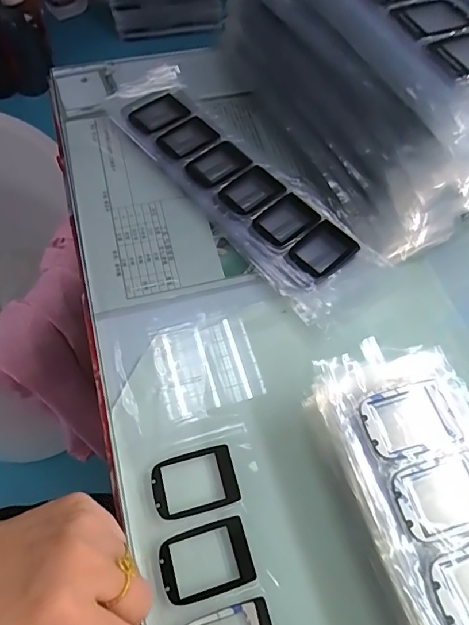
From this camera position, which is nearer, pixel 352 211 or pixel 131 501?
pixel 131 501

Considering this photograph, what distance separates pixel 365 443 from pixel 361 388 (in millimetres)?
31

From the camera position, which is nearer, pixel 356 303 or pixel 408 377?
pixel 408 377

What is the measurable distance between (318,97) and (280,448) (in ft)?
0.924

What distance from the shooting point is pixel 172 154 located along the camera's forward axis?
0.397 meters

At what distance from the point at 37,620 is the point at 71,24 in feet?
7.336

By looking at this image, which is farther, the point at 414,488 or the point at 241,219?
the point at 241,219

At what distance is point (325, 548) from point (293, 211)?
0.815ft

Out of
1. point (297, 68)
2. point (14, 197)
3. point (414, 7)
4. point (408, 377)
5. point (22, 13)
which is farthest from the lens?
point (22, 13)

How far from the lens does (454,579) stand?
0.215 m

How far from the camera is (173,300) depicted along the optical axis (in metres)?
0.345

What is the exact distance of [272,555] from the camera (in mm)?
260

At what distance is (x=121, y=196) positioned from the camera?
0.384 m

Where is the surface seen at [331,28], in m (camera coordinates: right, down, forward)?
(0.074, -0.215, 0.340)

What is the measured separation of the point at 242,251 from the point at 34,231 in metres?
0.659

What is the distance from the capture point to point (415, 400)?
0.257m

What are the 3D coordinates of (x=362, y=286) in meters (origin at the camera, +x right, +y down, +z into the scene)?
(0.097, -0.019, 0.342)

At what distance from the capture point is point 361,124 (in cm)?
33.5

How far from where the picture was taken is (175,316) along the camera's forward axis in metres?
0.338

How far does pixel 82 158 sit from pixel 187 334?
200 millimetres

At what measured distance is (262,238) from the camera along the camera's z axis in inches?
14.30

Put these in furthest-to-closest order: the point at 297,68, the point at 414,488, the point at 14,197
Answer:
the point at 14,197, the point at 297,68, the point at 414,488

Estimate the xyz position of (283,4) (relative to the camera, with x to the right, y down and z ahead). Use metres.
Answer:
(0.039, -0.249, 0.362)
